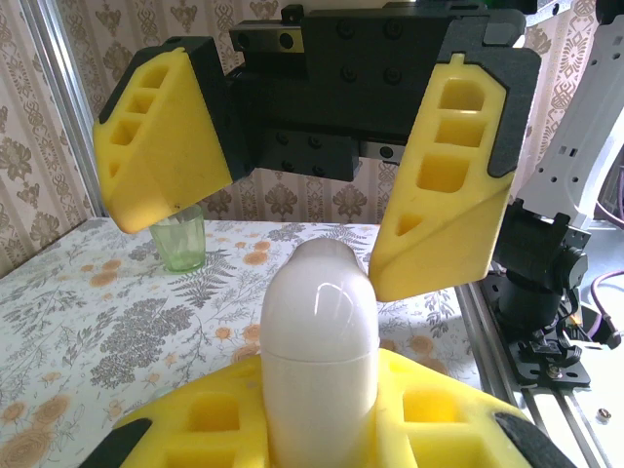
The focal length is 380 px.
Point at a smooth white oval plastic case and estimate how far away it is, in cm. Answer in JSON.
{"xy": [317, 322], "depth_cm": 5.9}
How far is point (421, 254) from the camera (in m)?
0.084
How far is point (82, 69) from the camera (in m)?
0.714
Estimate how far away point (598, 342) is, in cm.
43.6
